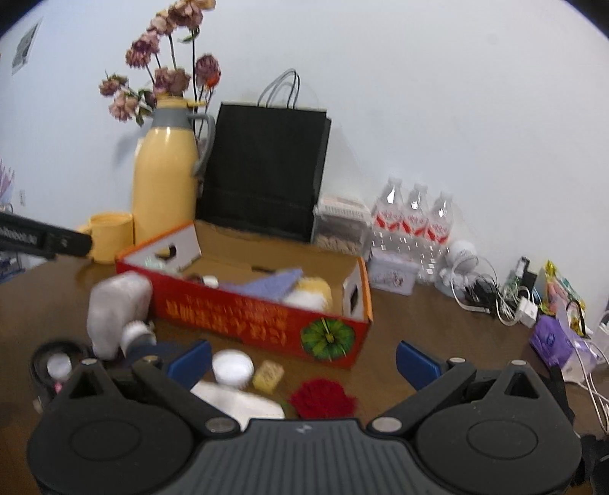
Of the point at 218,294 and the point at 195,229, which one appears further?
the point at 195,229

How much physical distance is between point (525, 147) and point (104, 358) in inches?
36.36

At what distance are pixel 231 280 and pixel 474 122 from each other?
66.1cm

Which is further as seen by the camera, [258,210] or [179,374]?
[258,210]

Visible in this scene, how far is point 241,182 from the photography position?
1.921 ft

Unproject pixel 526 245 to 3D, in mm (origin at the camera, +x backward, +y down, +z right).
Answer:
(-592, -80, 600)

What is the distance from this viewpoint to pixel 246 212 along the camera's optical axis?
601 mm

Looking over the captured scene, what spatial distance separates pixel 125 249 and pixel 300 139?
40.7 centimetres

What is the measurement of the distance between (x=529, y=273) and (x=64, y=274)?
1.029 m

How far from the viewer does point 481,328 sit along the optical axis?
0.479 meters

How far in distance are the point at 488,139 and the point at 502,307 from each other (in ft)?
1.352

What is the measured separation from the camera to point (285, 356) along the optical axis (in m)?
0.323

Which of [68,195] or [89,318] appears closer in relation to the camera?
[89,318]

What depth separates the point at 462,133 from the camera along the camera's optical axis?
54.3 centimetres

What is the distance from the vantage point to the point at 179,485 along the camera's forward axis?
36mm

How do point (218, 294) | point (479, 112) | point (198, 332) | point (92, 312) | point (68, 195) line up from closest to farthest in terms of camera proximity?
1. point (92, 312)
2. point (218, 294)
3. point (198, 332)
4. point (479, 112)
5. point (68, 195)

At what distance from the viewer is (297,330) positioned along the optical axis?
305 millimetres

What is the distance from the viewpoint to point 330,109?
0.590 m

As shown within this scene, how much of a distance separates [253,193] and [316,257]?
0.210m

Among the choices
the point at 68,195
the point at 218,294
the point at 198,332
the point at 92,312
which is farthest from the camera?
the point at 68,195

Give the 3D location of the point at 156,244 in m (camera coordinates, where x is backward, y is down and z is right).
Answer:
(-0.401, -0.047, -0.234)

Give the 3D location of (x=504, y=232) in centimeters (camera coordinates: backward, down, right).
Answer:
(-59.9, -10.9, 51.9)

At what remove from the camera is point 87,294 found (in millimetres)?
337
